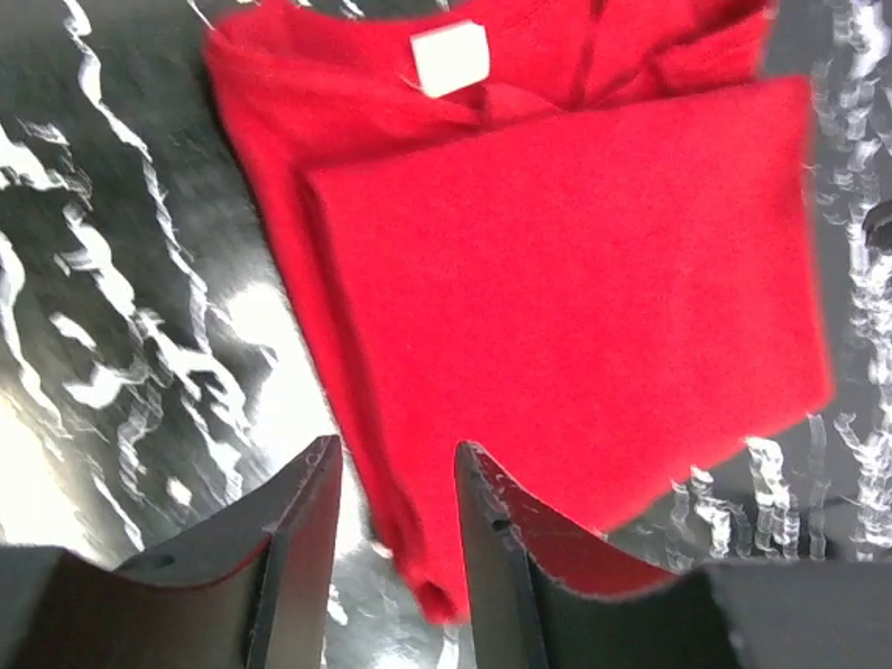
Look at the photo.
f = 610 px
- What lateral direction should the gripper take to retreat from the red cloth at 557,284?
- left
- So, are my fingers currently right of the white label at 451,55? Return a boolean.
- false
- To be placed on the white label at 451,55, does the red cloth at 557,284 have to go down or up in the frame?
- up
- Is advancing the gripper 24 centimetres too little to take its fingertips up to the red cloth at 557,284? Return a boolean.
- false
